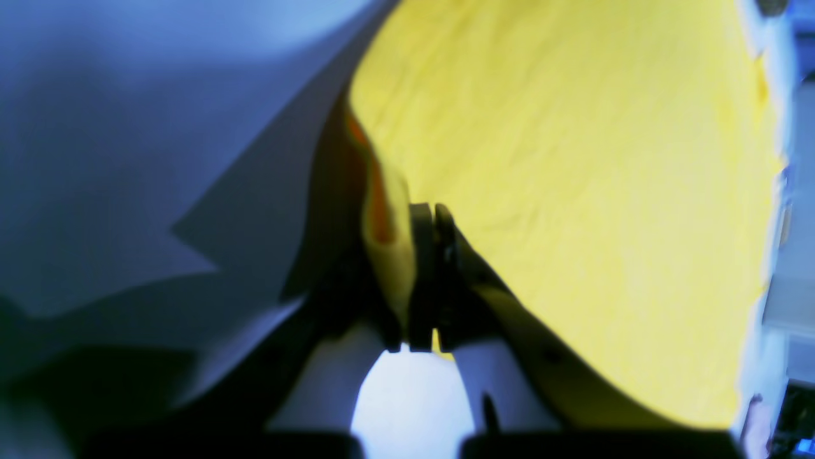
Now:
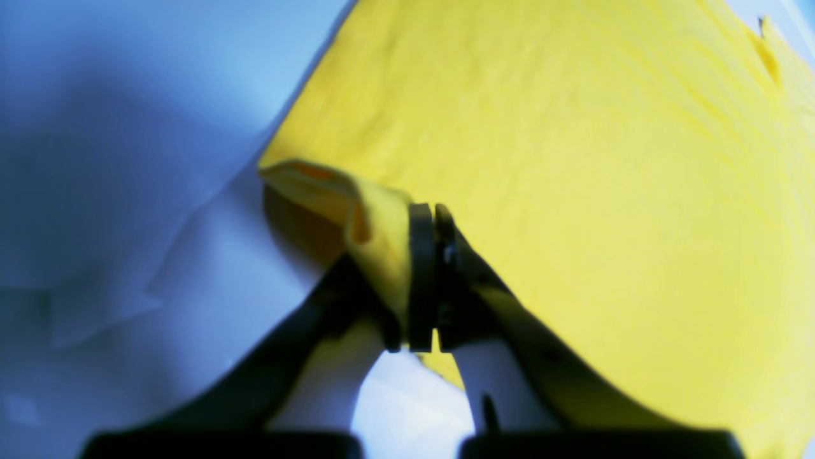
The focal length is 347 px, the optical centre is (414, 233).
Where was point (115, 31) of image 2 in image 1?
out of view
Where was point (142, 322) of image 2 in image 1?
[129, 127]
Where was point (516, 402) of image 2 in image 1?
on the gripper
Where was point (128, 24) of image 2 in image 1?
out of view
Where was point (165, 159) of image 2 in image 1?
out of view
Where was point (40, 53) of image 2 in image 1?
out of view
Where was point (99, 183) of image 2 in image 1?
out of view
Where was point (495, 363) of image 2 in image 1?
on the gripper
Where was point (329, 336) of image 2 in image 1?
on the gripper
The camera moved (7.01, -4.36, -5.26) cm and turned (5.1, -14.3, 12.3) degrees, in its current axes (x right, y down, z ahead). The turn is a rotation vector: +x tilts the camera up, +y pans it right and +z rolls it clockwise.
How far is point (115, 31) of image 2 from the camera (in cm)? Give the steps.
Same point in image 1: out of view, so can't triangulate
Depth ~ 15.9 cm
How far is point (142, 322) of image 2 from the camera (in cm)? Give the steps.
Same point in image 1: (129, 127)
Lens distortion: small
Without the rotation = (129, 127) rotated by (-5.1, 14.3, -12.3) degrees = (244, 217)
Parallax in y = 217 - 322 = -105 px
Pixels from centre = 217 - 233 = -16 px
Depth = (focal length * move down - pixels from centre * move ahead) / parallax = (347 * (-4.36) - (-16) * (-5.26)) / (-105) = (-1512.92 - 84.16) / (-105) = -1597.08 / (-105) = 15.2 cm
